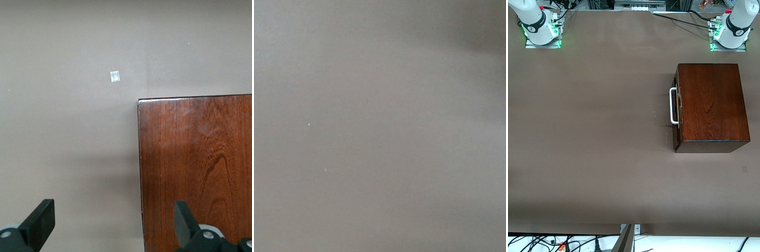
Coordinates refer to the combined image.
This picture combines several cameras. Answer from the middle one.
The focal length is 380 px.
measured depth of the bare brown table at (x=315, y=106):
23.0 inches.
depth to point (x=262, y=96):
22.7 inches.
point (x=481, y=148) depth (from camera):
24.0 inches.
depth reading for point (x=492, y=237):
24.5 inches.
